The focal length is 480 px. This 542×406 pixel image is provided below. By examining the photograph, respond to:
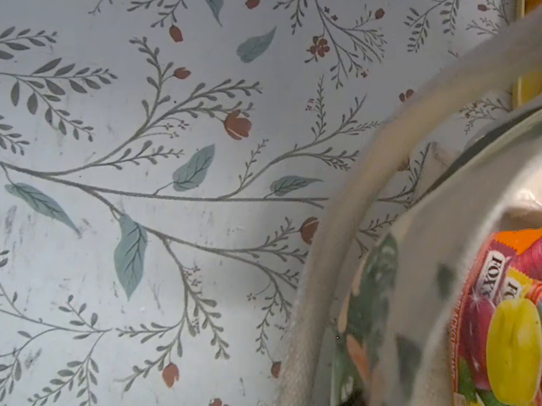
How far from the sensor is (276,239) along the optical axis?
0.948 ft

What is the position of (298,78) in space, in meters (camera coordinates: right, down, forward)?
(0.020, -0.074, 0.306)

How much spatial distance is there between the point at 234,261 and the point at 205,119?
79 millimetres

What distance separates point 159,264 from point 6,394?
3.27 inches

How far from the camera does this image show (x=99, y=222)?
278 mm

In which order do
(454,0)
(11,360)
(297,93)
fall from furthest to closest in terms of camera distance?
(454,0) > (297,93) > (11,360)

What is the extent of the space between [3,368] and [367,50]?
0.843 feet

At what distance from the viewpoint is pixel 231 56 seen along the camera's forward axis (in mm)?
301

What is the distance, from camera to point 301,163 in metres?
0.298

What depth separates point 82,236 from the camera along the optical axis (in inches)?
10.85

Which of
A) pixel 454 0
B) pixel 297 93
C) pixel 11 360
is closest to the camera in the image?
pixel 11 360

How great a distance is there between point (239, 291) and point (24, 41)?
17.1cm

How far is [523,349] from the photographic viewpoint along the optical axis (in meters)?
0.175

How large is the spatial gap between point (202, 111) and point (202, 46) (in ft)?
0.125

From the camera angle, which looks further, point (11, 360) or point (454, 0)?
point (454, 0)

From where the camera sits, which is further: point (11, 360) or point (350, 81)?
point (350, 81)

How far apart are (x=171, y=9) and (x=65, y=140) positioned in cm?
9.3

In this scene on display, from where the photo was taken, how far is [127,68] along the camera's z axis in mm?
292

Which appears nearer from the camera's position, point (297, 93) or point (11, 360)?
point (11, 360)

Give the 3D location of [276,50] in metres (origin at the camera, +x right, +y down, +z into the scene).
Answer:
(0.005, -0.091, 0.306)

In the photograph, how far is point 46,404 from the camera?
0.263 m

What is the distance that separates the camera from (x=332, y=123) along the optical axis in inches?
11.98

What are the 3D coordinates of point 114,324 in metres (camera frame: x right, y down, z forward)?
(-0.075, 0.056, 0.272)
